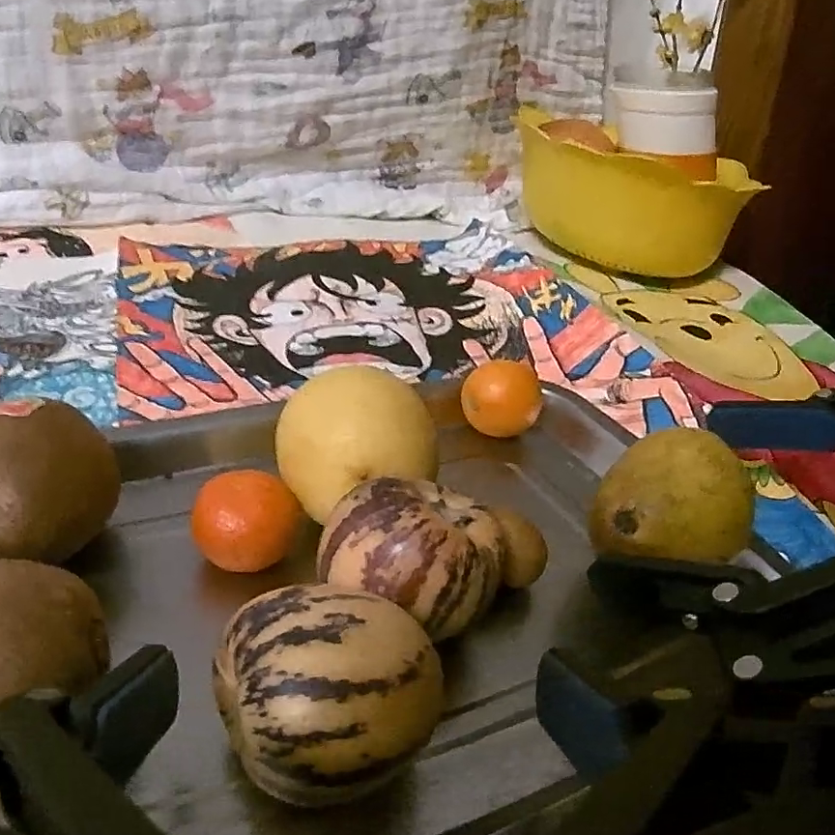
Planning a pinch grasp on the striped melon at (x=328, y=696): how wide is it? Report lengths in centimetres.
approx. 5.0 cm

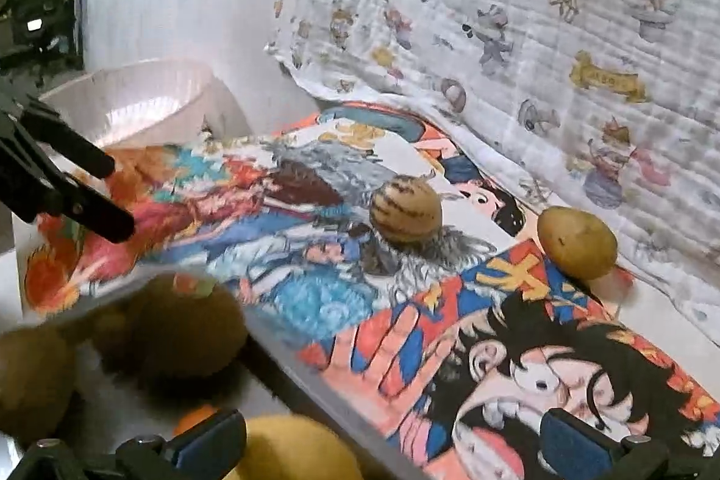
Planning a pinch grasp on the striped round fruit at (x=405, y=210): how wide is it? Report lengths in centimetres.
approx. 5.3 cm

